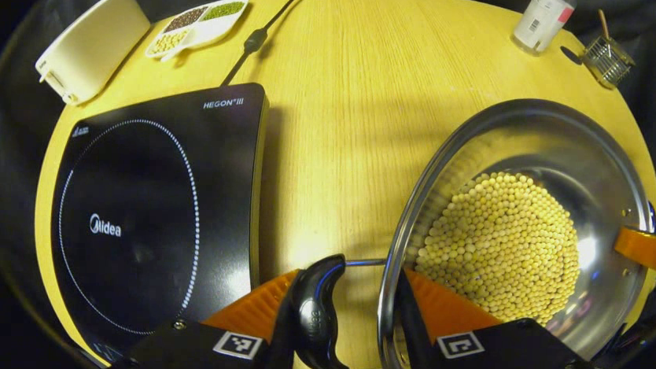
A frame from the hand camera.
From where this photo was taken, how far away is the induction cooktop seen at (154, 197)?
about 14.7 cm
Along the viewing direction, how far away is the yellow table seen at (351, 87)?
about 21.4 cm
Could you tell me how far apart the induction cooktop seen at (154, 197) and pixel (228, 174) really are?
about 6.4 cm
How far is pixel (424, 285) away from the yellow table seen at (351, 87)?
about 19.1 cm
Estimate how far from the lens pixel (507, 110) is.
about 12.6 cm
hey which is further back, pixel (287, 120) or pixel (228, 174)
pixel (287, 120)
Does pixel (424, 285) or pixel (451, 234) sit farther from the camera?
pixel (451, 234)
